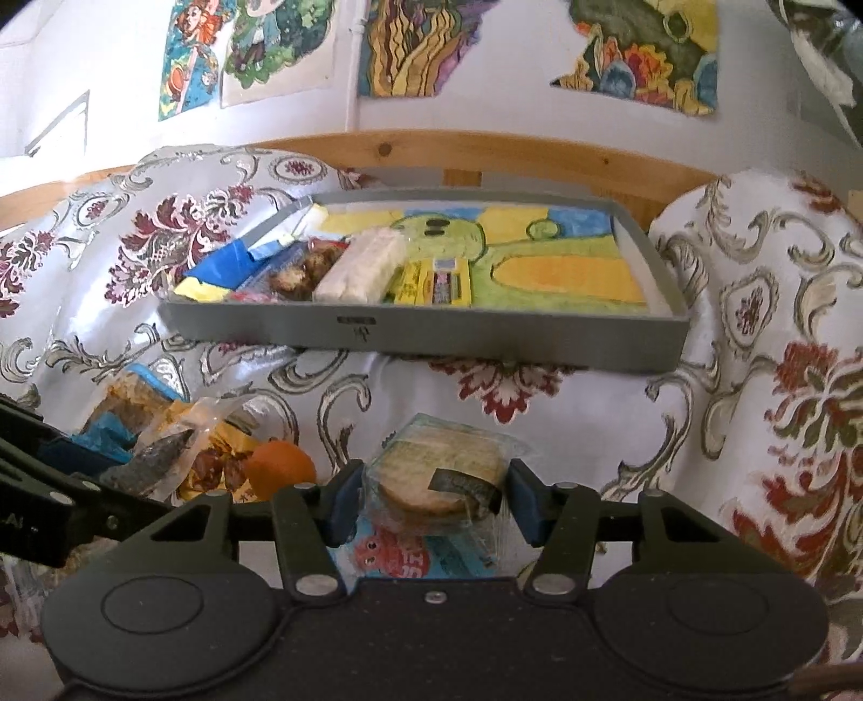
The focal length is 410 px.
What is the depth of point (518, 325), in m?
0.199
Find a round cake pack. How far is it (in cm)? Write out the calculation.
Pixel: (439, 480)
Edges: (371, 462), (502, 497)
Apparent size = √((502 − 371)² + (497 − 462)²) = 136 px
True size ≈ 4.6 cm
Depth = focal length × true size ÷ apparent size = 410 × 4.6 ÷ 136 = 13.9 cm
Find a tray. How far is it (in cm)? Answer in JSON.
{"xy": [431, 334], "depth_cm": 21.6}
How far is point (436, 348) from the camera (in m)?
0.222
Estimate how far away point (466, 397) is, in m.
0.212
